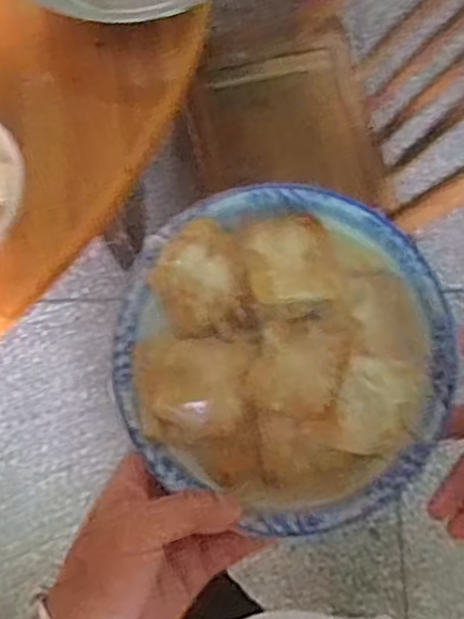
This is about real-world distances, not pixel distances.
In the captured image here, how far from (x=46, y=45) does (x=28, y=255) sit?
204mm

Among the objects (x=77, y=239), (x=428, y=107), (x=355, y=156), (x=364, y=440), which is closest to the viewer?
(x=364, y=440)

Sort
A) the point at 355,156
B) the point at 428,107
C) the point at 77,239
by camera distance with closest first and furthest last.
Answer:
1. the point at 77,239
2. the point at 428,107
3. the point at 355,156

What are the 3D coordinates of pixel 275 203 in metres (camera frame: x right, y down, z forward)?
(0.024, -0.058, 0.398)

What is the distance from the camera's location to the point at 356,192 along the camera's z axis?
40.00 inches

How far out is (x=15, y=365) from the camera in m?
1.28

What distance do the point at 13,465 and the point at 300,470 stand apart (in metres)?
0.95

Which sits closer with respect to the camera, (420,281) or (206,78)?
(420,281)

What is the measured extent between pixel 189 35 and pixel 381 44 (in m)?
0.35

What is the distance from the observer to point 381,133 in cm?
97.8

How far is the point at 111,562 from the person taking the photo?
1.174ft

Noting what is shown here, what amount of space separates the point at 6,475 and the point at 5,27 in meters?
0.78

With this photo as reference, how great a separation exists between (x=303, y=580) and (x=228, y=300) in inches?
36.09

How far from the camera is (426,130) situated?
0.92m

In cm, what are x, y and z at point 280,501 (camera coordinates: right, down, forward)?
(2.5, 9.7, 39.5)

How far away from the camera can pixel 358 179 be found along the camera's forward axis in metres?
1.01

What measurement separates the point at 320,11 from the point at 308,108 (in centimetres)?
13.8

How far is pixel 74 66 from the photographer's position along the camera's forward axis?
685mm

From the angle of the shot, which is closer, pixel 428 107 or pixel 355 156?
pixel 428 107

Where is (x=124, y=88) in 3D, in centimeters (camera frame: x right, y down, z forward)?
(-10.5, -21.4, 69.4)

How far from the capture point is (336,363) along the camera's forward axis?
0.37 metres

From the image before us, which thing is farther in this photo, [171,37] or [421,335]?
[171,37]

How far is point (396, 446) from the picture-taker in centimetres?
38.4
